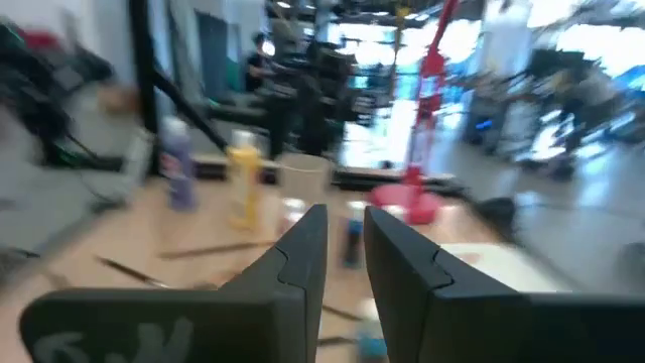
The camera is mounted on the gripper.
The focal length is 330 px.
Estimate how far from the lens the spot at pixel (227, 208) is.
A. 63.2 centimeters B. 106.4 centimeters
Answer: A
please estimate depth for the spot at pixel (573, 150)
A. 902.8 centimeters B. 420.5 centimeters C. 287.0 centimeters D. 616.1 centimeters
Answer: B
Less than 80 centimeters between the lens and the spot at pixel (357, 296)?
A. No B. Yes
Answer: B
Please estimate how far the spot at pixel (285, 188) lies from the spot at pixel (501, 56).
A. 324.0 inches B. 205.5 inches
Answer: B
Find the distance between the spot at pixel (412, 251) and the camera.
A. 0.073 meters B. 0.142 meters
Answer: A
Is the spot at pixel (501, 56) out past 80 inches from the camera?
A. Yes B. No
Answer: A
